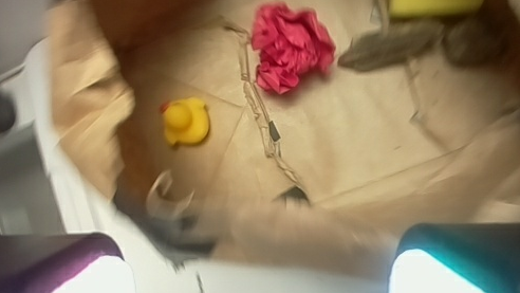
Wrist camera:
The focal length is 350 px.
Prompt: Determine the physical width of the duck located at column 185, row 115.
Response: 32 mm.

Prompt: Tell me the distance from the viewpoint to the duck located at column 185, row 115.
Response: 233 mm.

